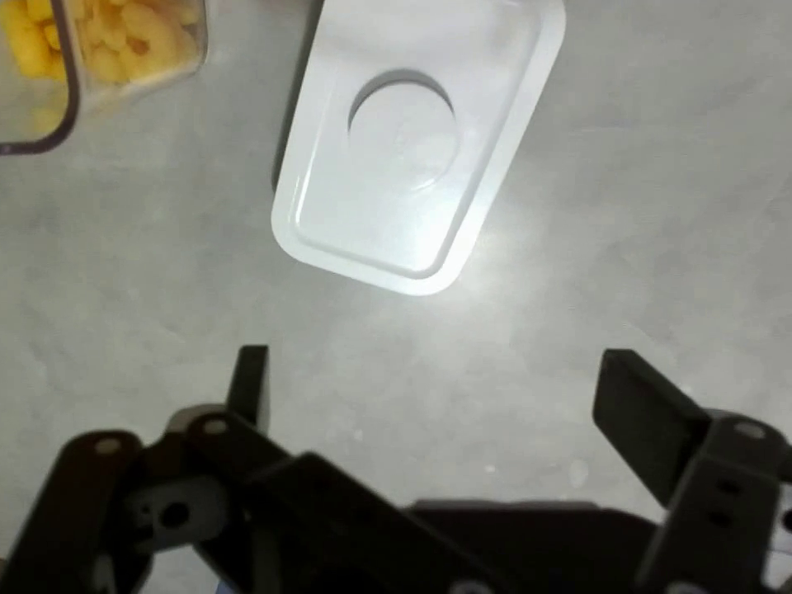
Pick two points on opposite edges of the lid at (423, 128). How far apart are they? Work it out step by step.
True size ≈ 11.9 cm
Edge pixels: (300, 93), (513, 155)
Apparent size = √((513 - 300)² + (155 - 93)²) = 222 px
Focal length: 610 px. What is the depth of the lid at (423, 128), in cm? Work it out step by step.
Distance = focal length × true size / apparent size = 610 × 11.9 / 222 = 32.7 cm
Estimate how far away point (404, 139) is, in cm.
32.8
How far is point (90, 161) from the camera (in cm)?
35.8
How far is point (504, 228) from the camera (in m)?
0.345
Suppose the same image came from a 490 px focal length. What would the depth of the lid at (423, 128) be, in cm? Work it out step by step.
Distance = focal length × true size / apparent size = 490 × 11.9 / 222 = 26.3 cm
